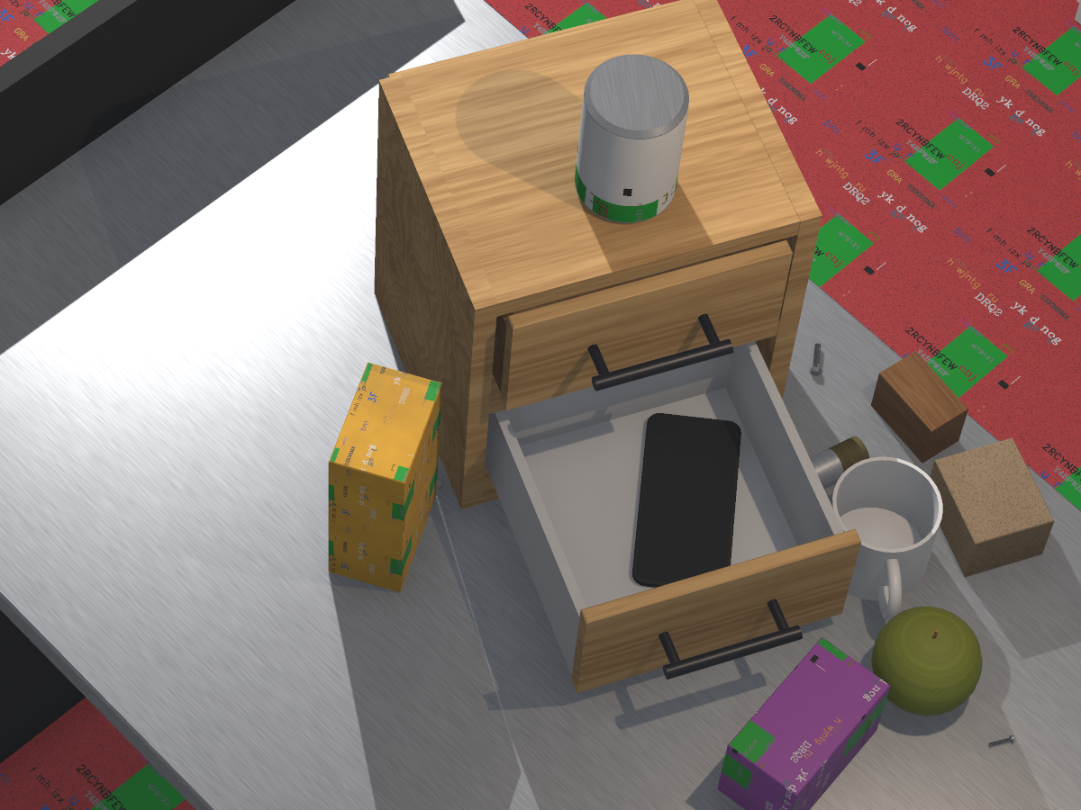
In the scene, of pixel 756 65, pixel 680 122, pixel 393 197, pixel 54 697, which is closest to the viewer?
pixel 680 122

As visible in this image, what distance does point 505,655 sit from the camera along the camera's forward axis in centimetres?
255.4

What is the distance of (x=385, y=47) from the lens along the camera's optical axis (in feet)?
9.370

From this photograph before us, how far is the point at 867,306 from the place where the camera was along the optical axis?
151.23 inches

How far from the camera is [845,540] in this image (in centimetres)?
247.3

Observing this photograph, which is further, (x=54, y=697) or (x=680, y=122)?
(x=54, y=697)

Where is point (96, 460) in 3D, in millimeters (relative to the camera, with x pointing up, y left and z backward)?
(-43, 346, -2626)

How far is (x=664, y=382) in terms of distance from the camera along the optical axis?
8.622ft

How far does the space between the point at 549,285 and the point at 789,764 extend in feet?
1.273

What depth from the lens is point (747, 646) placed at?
247.9 cm

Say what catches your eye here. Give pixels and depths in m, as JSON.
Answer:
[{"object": "box", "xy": [384, 476], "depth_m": 2.440}, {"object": "bolt", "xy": [816, 361], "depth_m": 2.704}]

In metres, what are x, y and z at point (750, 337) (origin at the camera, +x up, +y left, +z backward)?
(0.050, -0.158, -2.530)

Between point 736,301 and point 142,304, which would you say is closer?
point 736,301

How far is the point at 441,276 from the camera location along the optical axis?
8.065ft

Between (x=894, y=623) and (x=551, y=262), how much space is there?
385 mm

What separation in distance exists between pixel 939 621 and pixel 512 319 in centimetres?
40.1

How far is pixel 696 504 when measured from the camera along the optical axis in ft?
8.535

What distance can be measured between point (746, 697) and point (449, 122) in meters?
0.489
